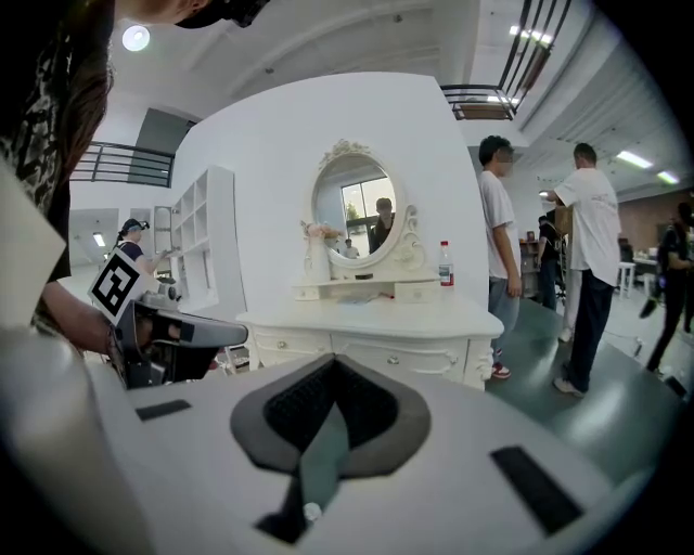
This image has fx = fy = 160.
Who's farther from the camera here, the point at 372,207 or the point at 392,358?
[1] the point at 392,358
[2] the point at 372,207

2

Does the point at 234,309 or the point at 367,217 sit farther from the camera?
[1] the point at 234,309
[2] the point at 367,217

1

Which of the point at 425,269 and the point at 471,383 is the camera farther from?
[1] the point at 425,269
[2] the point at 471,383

1

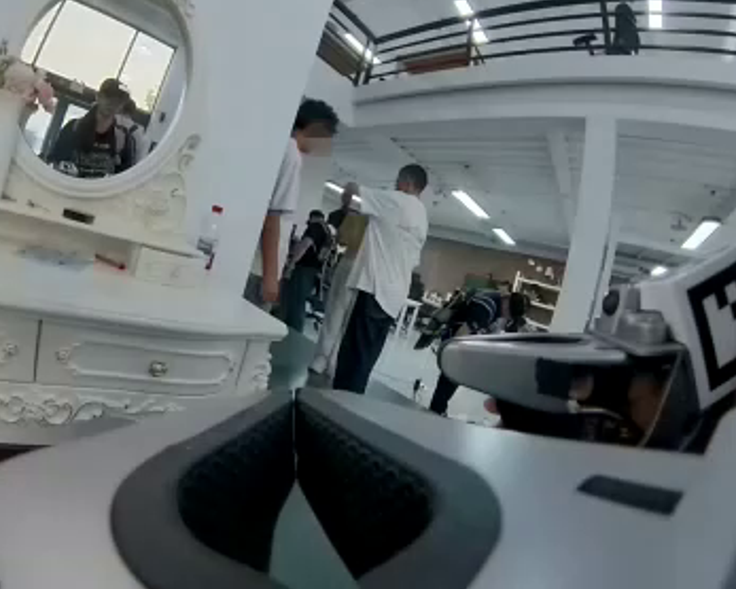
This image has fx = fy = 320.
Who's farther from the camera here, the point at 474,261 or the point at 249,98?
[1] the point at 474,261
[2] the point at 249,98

1

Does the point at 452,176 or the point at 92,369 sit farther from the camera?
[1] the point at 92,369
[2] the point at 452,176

2

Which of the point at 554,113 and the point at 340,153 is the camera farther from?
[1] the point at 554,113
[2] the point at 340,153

2

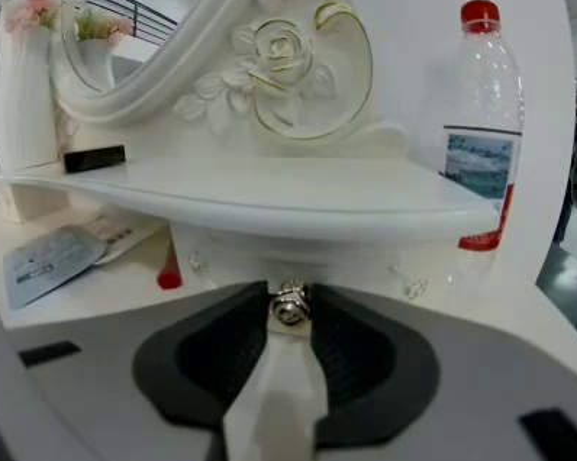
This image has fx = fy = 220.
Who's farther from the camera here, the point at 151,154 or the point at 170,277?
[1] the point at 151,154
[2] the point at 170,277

1

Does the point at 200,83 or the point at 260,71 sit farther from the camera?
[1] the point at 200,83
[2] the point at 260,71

1

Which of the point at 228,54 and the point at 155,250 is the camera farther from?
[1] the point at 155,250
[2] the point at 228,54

1

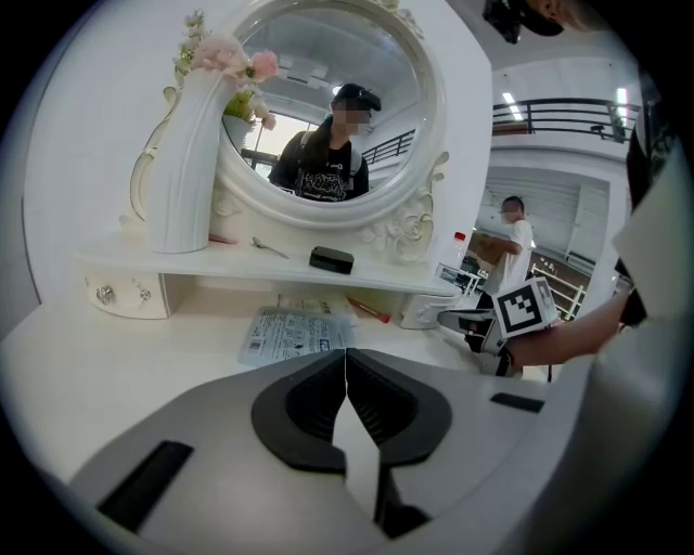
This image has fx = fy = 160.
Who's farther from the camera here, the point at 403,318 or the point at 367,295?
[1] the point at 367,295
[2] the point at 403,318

1

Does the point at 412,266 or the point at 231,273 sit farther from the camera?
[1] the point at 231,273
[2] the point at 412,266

2

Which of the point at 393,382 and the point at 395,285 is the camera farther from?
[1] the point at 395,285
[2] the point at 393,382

1

